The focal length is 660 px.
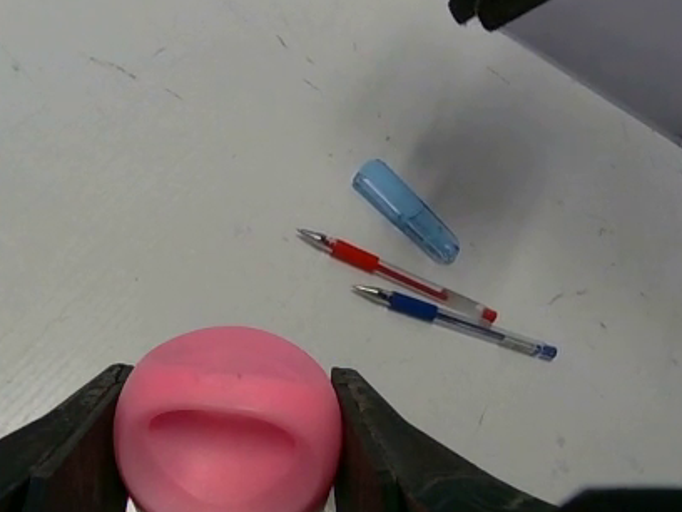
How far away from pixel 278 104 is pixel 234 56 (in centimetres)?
5.2

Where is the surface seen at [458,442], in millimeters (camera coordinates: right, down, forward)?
(67, 107, 381)

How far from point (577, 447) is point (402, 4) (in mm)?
386

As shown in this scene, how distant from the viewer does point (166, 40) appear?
1.534 ft

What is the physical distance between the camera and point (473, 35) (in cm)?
59.7

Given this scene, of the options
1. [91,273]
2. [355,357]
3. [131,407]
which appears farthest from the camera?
[355,357]

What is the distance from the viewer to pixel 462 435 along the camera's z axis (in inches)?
15.10

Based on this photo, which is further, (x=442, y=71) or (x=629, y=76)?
(x=629, y=76)

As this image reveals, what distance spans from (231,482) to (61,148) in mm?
331

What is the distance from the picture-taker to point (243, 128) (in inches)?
17.67

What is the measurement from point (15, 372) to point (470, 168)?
0.346 m

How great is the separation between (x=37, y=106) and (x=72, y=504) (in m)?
0.361

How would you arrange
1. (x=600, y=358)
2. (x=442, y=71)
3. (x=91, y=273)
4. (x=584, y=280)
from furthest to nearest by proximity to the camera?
(x=442, y=71), (x=584, y=280), (x=600, y=358), (x=91, y=273)

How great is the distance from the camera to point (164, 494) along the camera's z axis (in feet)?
0.368

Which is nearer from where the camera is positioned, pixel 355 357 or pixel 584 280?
pixel 355 357

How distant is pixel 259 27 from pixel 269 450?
0.446 meters

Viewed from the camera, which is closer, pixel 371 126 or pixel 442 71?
pixel 371 126

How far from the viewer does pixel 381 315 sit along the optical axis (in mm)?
408

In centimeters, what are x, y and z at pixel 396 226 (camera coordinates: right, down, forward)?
(3.6, -1.9, 44.9)

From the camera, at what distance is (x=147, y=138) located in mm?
416

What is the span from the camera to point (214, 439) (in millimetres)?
116

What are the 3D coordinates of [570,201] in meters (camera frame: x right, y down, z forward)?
(0.172, -0.040, 0.525)

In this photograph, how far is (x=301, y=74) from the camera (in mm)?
496
